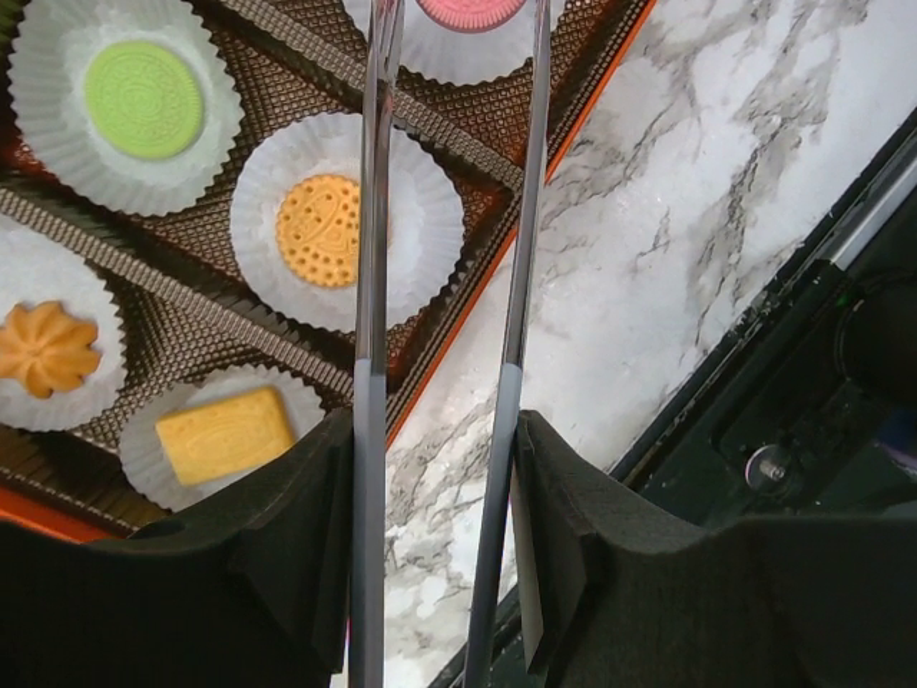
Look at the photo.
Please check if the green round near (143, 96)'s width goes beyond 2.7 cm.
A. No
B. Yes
B
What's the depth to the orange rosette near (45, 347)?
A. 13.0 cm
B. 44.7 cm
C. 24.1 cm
C
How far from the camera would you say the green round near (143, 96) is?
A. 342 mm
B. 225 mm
B
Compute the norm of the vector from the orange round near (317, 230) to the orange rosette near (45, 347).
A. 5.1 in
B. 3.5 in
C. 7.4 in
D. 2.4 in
A
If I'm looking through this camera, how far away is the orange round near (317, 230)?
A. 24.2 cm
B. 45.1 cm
A
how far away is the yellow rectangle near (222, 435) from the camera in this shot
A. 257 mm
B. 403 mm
A
